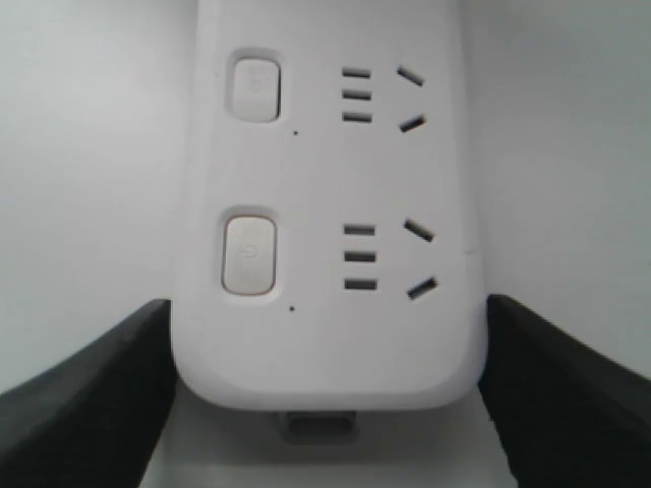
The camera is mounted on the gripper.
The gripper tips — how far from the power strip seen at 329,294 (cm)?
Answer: Close to 2.0 centimetres.
